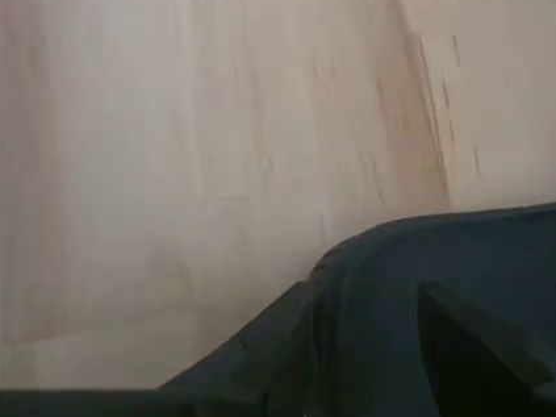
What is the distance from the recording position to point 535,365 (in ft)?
0.194

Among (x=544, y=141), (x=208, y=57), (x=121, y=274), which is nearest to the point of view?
(x=121, y=274)

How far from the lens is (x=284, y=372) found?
66 millimetres

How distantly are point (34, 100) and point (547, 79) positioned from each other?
201 mm

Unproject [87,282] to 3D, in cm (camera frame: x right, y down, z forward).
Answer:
(-5.1, 2.0, 12.2)

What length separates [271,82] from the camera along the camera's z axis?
0.150m

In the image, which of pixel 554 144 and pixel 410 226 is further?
pixel 554 144

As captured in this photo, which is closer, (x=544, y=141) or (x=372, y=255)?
(x=372, y=255)

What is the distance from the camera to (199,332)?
4.93 inches

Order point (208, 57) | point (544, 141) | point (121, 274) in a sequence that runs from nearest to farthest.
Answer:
point (121, 274), point (208, 57), point (544, 141)

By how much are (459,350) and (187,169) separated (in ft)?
0.309

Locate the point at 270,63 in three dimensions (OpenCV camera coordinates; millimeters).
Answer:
(-2, -50, 151)

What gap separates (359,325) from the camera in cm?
12.8

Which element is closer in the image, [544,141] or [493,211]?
[493,211]

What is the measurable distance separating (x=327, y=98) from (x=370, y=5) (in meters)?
0.047

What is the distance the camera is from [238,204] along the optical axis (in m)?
0.137

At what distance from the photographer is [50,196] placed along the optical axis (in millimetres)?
126

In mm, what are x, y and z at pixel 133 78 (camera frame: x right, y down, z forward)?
(-44, -40, 139)

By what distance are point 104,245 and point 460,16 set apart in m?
0.167

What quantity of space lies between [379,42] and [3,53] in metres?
0.123

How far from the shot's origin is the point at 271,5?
0.515 ft

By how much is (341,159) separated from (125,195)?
0.230 ft

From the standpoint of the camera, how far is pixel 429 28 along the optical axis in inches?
6.80
